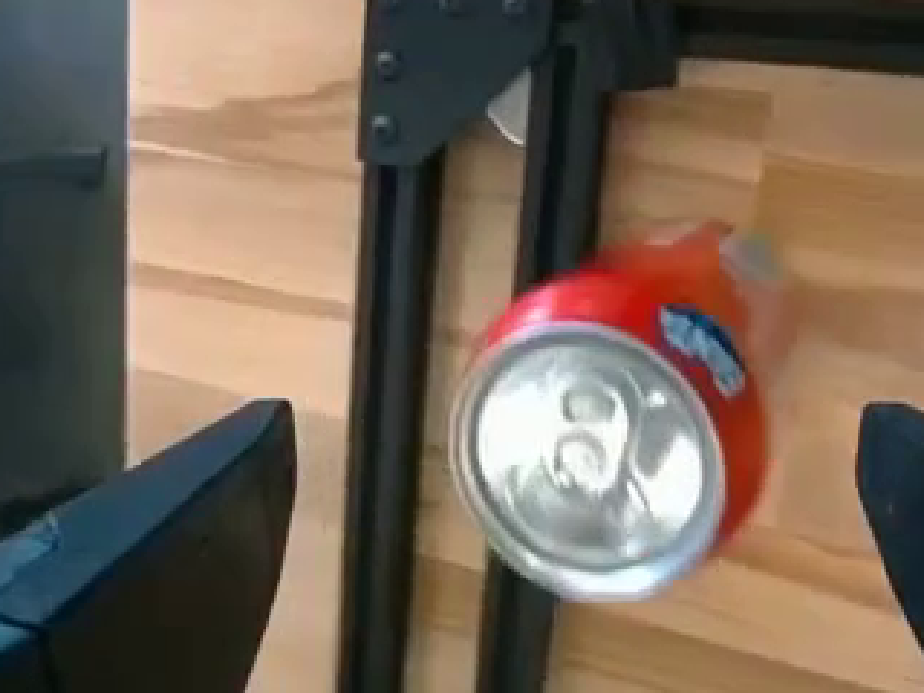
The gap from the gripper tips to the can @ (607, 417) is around 6.3 cm.
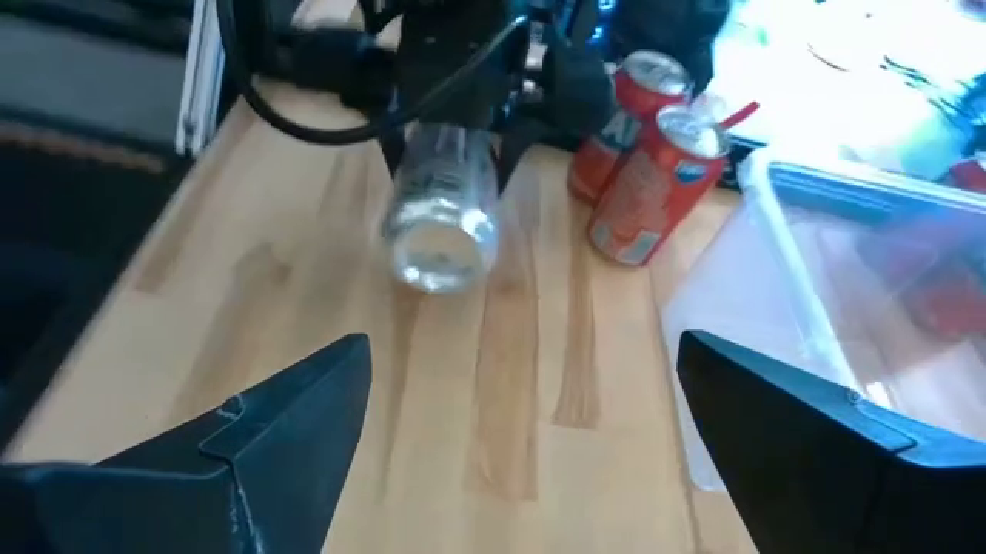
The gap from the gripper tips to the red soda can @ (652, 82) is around 32.6 cm.
